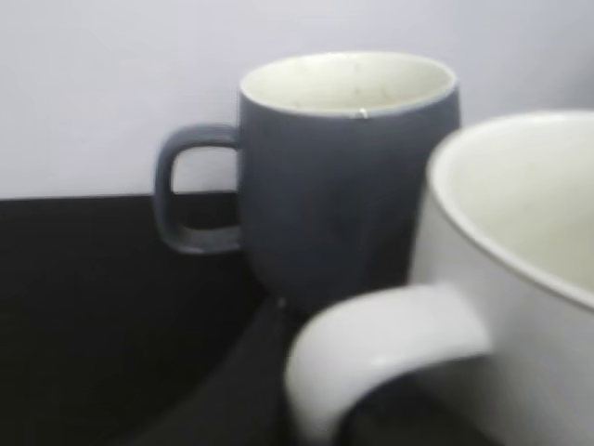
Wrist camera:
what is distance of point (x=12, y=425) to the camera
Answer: 0.142 m
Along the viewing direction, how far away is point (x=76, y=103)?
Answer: 0.251 m
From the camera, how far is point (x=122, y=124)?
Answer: 0.257 m
